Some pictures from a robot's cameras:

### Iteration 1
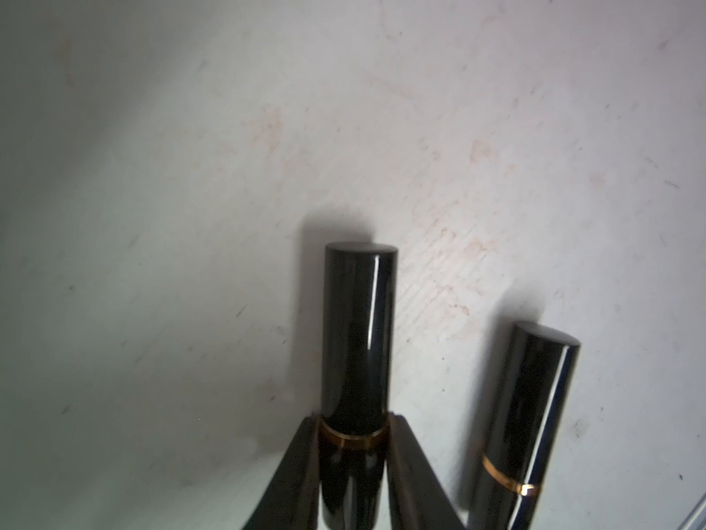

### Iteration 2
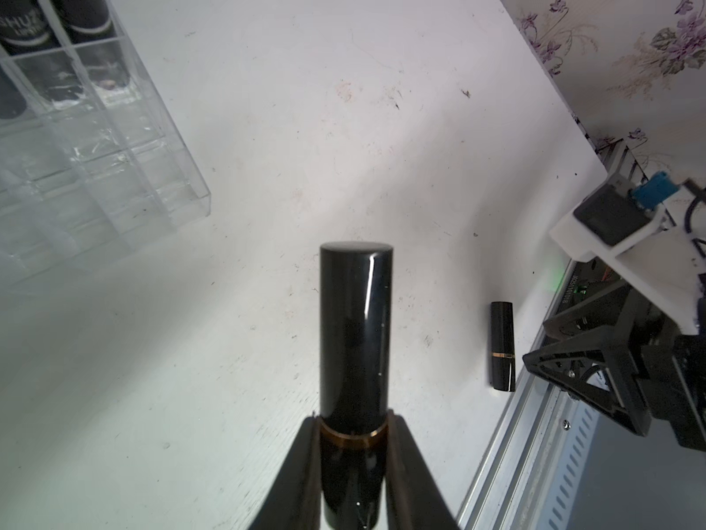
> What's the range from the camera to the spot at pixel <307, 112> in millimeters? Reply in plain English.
I'd estimate 249 mm.
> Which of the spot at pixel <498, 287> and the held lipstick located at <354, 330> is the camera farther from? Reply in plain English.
It would be the spot at pixel <498, 287>.
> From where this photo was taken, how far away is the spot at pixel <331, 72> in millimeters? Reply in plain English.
It's about 265 mm away.
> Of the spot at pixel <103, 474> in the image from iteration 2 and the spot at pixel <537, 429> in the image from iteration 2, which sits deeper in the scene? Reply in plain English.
The spot at pixel <537, 429> in the image from iteration 2 is deeper.
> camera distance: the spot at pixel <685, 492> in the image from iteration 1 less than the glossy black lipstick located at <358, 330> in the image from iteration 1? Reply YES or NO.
NO.
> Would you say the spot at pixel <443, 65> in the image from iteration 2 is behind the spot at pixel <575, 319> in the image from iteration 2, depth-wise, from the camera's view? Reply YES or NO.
YES.
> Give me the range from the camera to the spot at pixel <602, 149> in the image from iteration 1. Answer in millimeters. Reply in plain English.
Approximately 105 mm.
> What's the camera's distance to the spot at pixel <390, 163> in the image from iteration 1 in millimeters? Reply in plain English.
It's about 87 mm away.
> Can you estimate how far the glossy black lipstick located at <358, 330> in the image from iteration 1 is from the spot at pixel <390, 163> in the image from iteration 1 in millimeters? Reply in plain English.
~46 mm
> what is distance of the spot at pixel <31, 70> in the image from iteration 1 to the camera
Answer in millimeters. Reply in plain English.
The depth is 65 mm.
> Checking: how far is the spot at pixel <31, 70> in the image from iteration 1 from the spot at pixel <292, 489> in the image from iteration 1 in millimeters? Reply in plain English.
About 103 mm, straight-line.
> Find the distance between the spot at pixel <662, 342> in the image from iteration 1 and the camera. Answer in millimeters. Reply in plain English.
Looks like 131 mm.
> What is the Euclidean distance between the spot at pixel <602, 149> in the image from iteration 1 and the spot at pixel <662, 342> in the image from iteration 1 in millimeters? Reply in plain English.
Somewhere around 90 mm.
